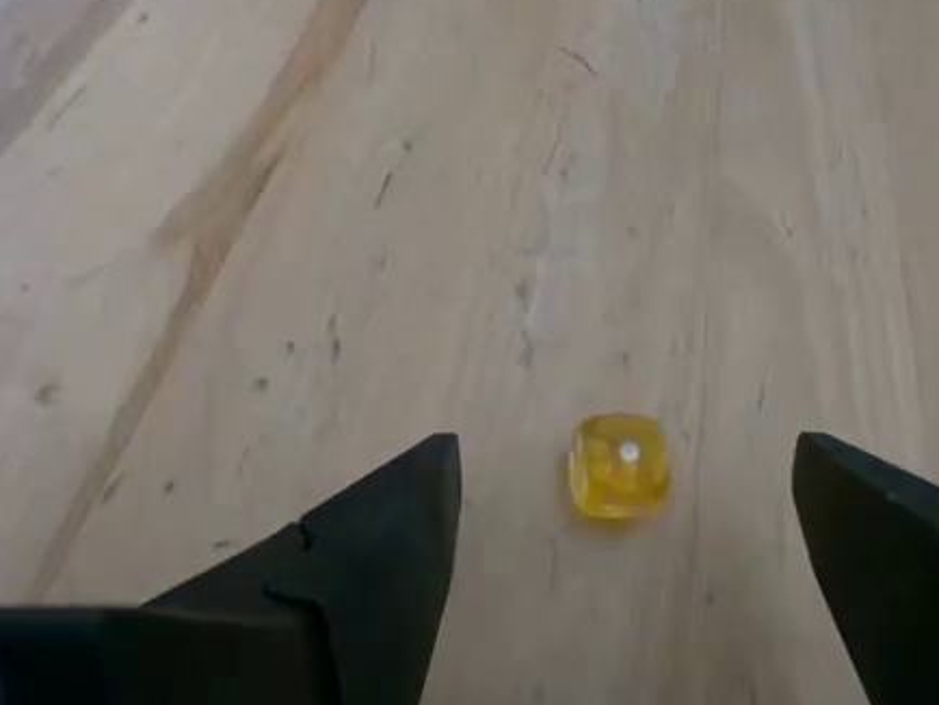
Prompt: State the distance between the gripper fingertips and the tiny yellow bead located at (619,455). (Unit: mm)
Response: Roughly 4 mm.

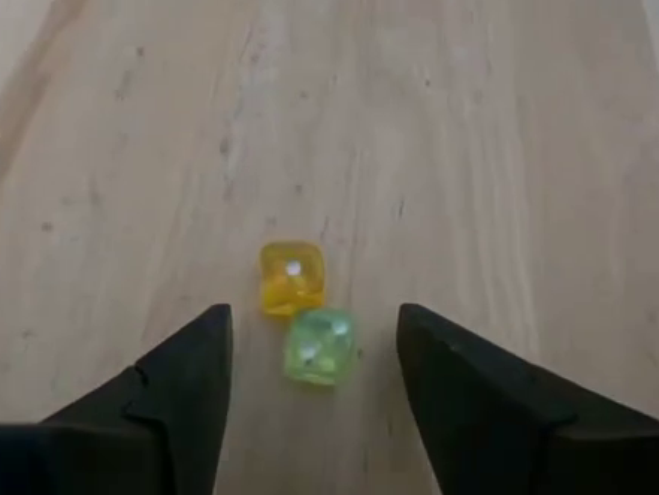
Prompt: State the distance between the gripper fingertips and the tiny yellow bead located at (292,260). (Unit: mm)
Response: Roughly 15 mm.

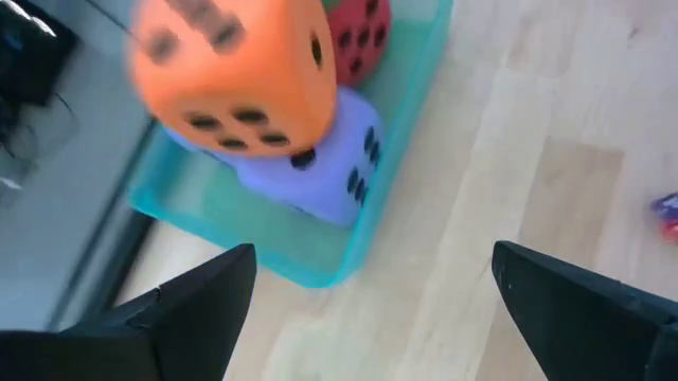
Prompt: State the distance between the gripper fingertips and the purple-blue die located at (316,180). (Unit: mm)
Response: Roughly 95 mm.

